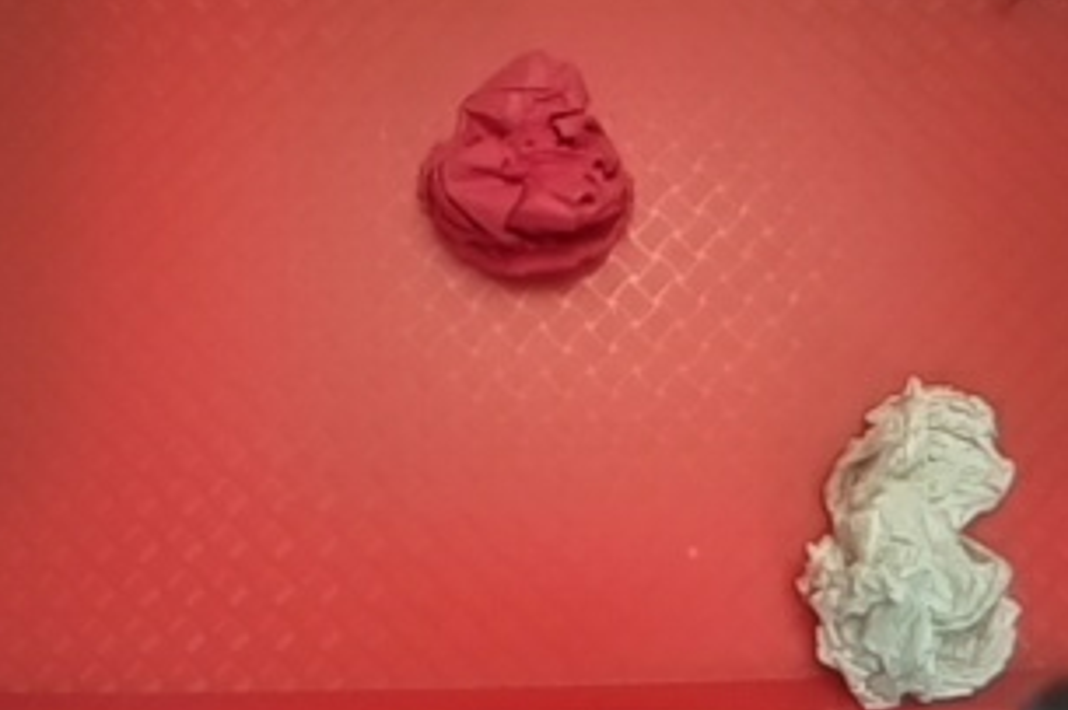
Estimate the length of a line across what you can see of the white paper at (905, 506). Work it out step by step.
Actual size ~ 7.6 cm
Edge pixels: (900, 394), (915, 701)
Size in the image = sqrt((915 - 900)**2 + (701 - 394)**2) = 307 px
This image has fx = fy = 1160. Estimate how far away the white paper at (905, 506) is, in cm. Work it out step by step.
Depth = focal length * actual size / size in the image = 1160 * 7.6 / 307 = 28.7 cm
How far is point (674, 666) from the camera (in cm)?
29.5
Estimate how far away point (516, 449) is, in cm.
29.8
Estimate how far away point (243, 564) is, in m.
0.29
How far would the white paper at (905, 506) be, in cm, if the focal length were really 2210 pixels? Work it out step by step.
Depth = focal length * actual size / size in the image = 2210 * 7.6 / 307 = 54.7 cm
